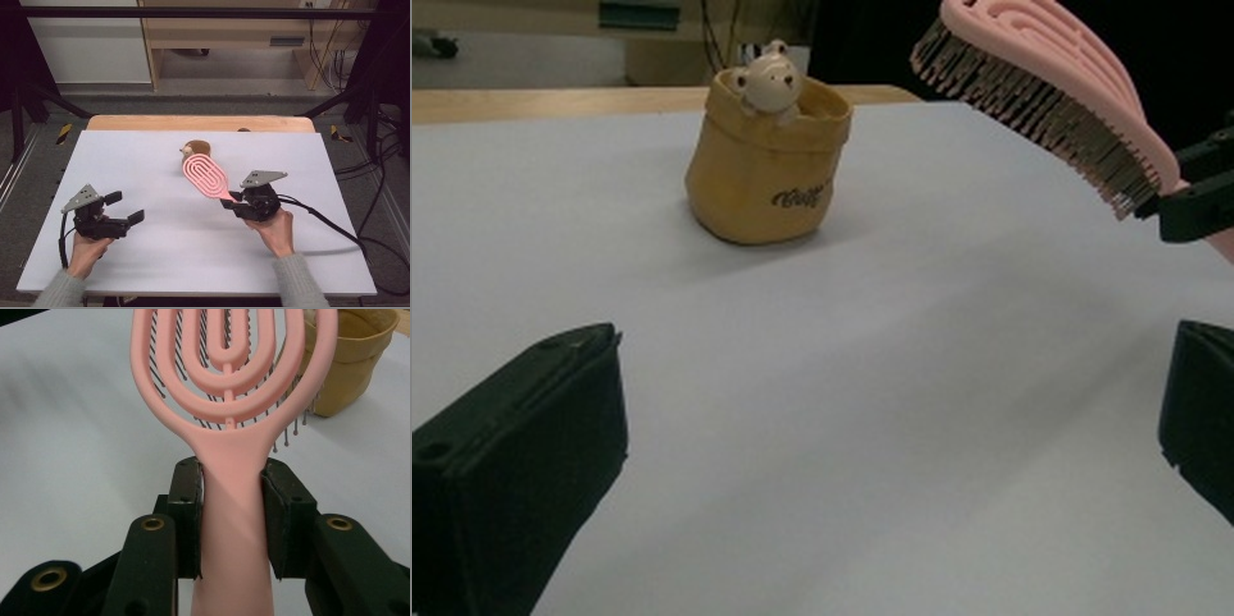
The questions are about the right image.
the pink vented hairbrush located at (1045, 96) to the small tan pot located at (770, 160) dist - 13.5 cm
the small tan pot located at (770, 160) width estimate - 7.4 cm
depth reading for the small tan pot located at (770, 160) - 28.1 cm
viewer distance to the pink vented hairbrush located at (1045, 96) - 19.9 cm
